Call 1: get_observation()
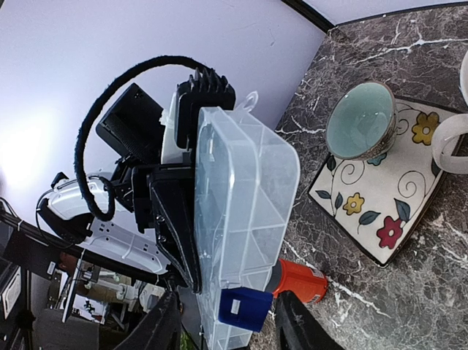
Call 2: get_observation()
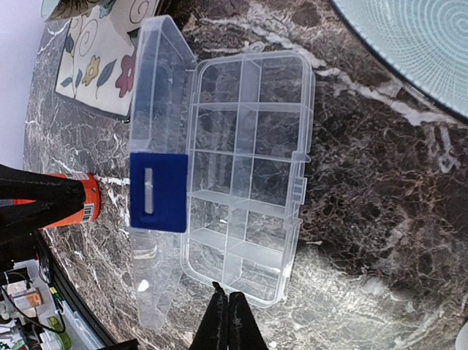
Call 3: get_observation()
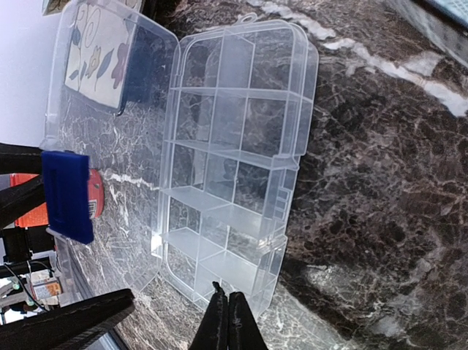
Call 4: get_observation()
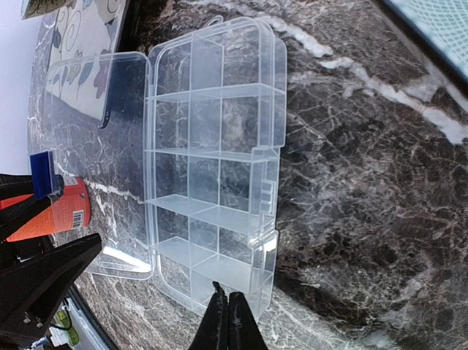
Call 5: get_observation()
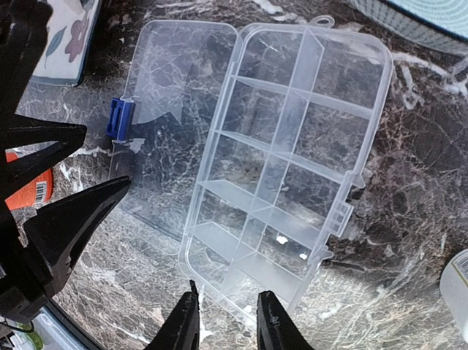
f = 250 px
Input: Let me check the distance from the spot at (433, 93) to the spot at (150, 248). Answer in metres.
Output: 0.186 m.
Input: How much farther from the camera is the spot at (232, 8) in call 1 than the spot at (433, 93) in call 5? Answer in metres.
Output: 0.503 m.
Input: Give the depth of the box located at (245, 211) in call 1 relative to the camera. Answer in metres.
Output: 0.075 m.
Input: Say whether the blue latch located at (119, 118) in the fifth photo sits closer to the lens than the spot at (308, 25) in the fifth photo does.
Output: No.
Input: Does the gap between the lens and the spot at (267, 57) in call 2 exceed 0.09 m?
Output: Yes.
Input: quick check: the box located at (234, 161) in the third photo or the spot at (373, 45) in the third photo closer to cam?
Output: The spot at (373, 45) in the third photo.
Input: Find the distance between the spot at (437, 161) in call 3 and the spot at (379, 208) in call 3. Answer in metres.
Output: 0.026 m.
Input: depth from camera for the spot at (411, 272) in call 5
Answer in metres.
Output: 0.097 m.
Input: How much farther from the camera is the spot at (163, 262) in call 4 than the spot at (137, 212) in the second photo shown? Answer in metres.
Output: 0.048 m.
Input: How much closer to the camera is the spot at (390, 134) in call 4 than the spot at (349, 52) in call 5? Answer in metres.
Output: 0.027 m.
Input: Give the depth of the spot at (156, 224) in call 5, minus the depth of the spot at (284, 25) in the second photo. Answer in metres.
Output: 0.034 m.
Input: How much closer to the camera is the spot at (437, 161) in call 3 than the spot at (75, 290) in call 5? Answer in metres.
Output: 0.159 m.
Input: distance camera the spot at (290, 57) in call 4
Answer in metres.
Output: 0.087 m.
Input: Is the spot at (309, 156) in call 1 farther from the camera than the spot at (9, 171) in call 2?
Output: Yes.
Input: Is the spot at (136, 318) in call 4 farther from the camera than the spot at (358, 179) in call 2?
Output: Yes.
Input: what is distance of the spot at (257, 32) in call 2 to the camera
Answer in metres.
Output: 0.129 m.
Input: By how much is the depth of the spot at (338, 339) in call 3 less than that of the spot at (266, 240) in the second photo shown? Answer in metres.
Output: 0.050 m.
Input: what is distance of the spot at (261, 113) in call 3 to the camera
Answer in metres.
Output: 0.100 m.
